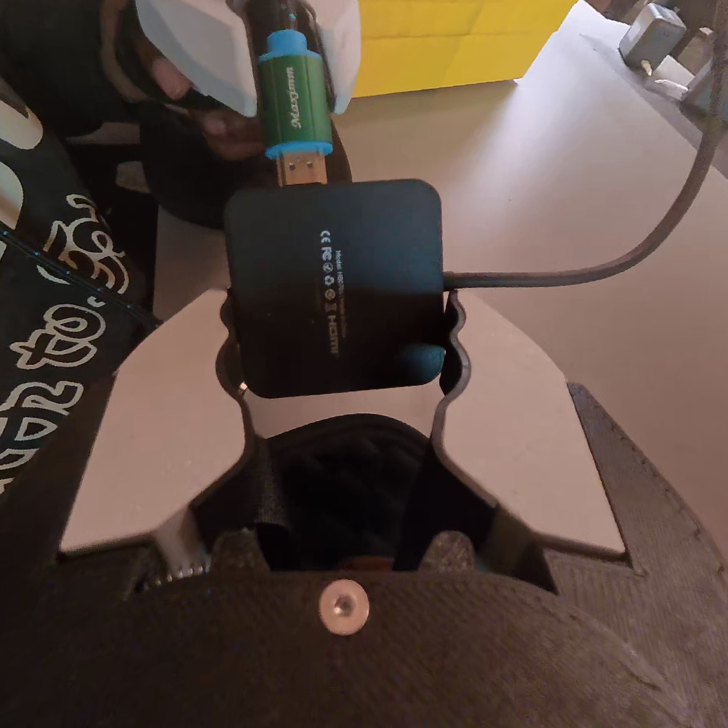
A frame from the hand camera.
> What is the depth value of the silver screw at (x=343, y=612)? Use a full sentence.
Along the camera's viewing axis, the silver screw at (x=343, y=612) is 0.057 m out.
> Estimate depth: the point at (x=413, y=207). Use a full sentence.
In this image, the depth of the point at (x=413, y=207) is roughly 0.118 m.
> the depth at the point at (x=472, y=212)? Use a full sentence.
The camera is separated from the point at (x=472, y=212) by 0.300 m.
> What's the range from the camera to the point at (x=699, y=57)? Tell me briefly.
The point at (x=699, y=57) sits 1.950 m from the camera.
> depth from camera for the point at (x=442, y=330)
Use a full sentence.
The estimated depth of the point at (x=442, y=330) from the camera is 0.128 m.
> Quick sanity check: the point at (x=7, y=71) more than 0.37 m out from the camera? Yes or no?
no
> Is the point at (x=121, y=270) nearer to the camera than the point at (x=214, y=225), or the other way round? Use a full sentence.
When the point at (x=214, y=225) and the point at (x=121, y=270) are compared by distance to the camera, the closer is the point at (x=121, y=270).
